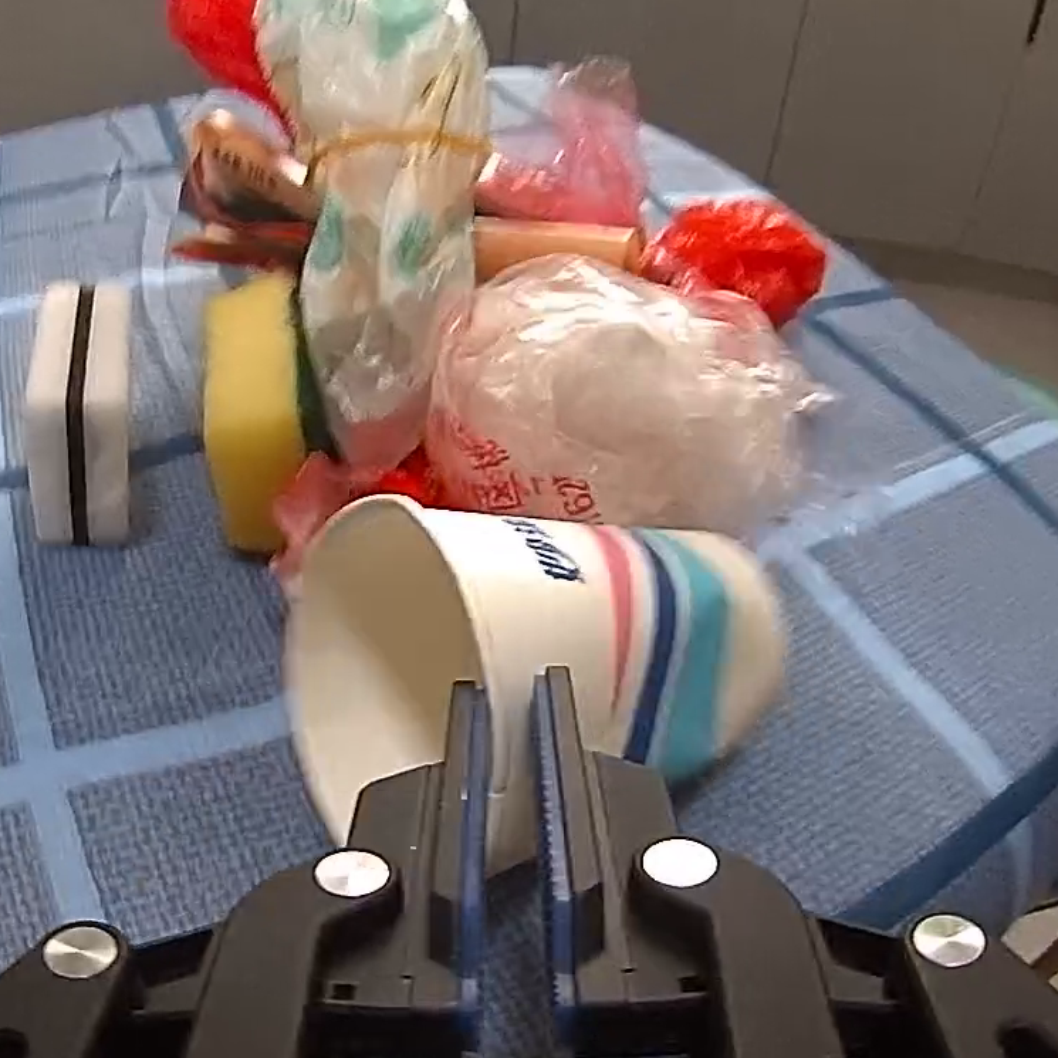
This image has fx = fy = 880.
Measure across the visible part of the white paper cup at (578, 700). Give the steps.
Real span ~ 9.5 cm
Edge pixels: (282, 667), (757, 721)
Span in the image = sqrt((757 - 282)**2 + (721 - 667)**2) = 478 px
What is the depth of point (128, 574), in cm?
22.1
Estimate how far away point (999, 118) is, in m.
1.209
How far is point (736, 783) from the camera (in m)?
0.192
